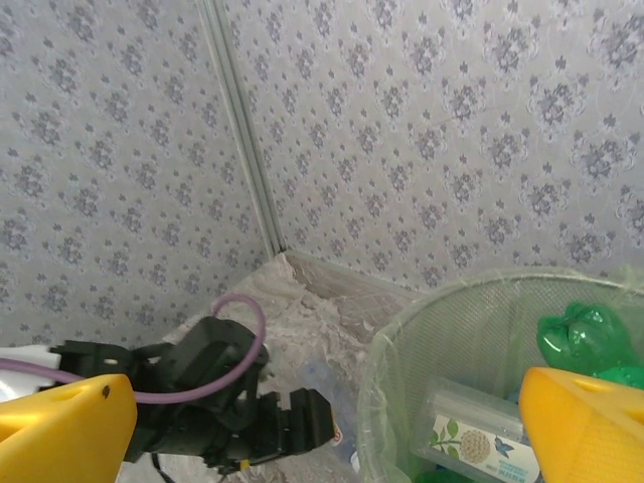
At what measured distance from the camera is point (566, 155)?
1.634ft

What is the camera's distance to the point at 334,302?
78.5 cm

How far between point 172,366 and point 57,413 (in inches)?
10.85

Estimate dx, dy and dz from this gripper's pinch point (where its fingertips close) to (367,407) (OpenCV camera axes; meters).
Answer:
(0.028, 0.071, 0.159)

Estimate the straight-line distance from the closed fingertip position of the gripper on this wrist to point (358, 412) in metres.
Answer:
0.177

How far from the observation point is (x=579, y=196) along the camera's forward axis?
51.2 centimetres

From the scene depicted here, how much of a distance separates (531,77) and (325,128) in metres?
0.362

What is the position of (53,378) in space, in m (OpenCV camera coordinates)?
(-0.188, 0.096, 0.271)

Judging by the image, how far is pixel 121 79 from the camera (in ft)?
2.200

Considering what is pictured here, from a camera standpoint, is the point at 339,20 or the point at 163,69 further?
the point at 163,69

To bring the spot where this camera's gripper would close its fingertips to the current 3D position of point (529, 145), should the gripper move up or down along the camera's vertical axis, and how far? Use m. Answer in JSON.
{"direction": "up", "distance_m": 0.164}

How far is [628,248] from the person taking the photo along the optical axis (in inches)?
19.82

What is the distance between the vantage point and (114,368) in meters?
0.310

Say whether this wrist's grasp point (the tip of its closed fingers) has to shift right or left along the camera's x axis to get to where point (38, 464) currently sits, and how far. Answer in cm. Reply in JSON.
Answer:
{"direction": "left", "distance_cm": 4.8}

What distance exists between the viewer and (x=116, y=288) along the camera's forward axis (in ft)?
2.454

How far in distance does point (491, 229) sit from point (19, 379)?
0.601 metres

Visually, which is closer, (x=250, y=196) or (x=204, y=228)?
(x=204, y=228)

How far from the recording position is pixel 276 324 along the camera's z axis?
759 mm

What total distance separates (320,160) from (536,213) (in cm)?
40.7

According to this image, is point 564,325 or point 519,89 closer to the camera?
point 564,325

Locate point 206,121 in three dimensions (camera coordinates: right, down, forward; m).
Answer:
(-0.241, -0.250, 0.811)

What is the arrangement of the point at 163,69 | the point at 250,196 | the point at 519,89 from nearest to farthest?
1. the point at 519,89
2. the point at 163,69
3. the point at 250,196

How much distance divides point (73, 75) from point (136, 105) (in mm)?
104

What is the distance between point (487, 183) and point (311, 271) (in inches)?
17.26

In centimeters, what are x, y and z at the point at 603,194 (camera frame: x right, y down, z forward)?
(35.5, -6.0, 49.3)

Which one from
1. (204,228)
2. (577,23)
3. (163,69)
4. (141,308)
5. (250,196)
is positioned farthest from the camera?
(250,196)

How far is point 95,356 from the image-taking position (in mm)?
310
